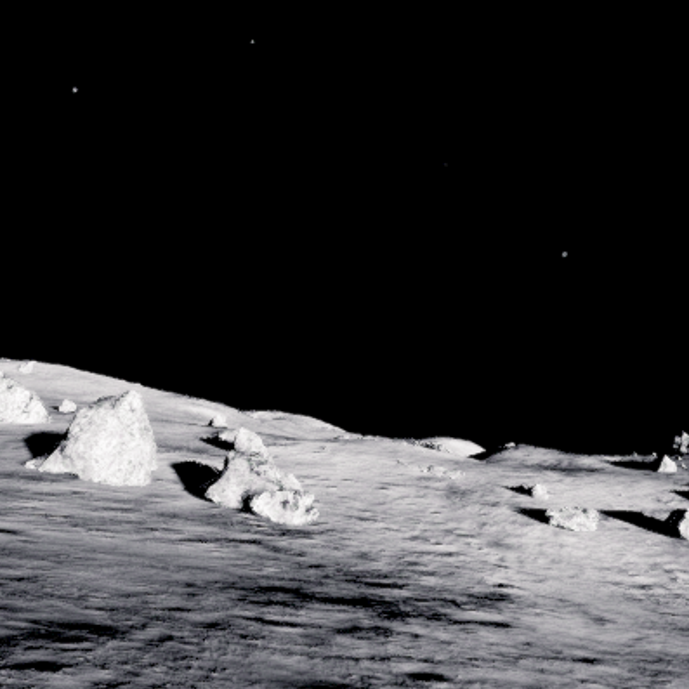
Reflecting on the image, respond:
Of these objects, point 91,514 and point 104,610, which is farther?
point 91,514

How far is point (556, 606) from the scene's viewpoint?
2014 centimetres

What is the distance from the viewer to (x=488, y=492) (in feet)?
145

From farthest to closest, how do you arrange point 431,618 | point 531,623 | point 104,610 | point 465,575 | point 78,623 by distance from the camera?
point 465,575, point 531,623, point 431,618, point 104,610, point 78,623

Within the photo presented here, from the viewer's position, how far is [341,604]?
46.3 ft

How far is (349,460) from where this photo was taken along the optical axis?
47.4 meters

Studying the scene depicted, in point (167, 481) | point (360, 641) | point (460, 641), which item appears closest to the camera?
point (360, 641)

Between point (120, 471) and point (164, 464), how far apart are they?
7.54m

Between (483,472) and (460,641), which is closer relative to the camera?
(460,641)

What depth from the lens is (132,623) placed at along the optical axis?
976 cm

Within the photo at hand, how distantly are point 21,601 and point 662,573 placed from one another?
33.5m

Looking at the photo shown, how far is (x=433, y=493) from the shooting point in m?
40.0

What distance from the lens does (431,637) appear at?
12509 mm

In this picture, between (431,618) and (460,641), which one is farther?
(431,618)

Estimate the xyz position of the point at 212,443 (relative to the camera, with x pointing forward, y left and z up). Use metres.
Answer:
(46.01, 10.83, -8.52)

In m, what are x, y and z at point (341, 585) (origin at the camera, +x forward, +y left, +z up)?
(16.49, 0.08, -7.41)

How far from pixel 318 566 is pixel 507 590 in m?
8.20

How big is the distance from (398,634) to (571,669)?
3931mm

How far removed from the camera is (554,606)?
2007 centimetres

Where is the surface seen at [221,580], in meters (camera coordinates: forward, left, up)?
(14.31, 3.18, -6.25)

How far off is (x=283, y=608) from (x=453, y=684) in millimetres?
4628

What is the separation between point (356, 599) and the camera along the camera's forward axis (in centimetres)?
1504

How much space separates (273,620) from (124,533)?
27.8ft
